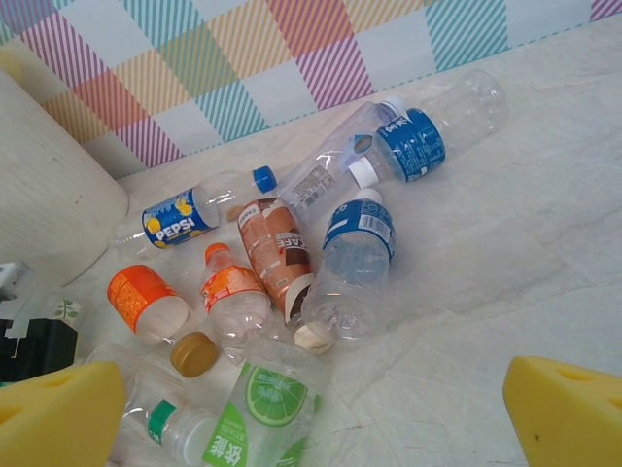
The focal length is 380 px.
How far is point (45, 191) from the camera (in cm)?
50.1
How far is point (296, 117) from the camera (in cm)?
59.6
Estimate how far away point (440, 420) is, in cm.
26.7
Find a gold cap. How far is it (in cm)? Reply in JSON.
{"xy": [195, 352], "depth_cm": 35.2}
